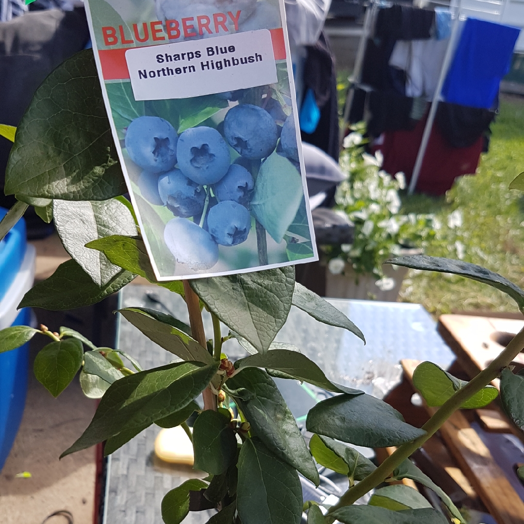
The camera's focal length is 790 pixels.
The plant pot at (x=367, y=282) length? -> 40 cm
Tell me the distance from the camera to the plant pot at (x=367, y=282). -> 310 cm
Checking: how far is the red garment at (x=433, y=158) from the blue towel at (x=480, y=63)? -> 67 cm
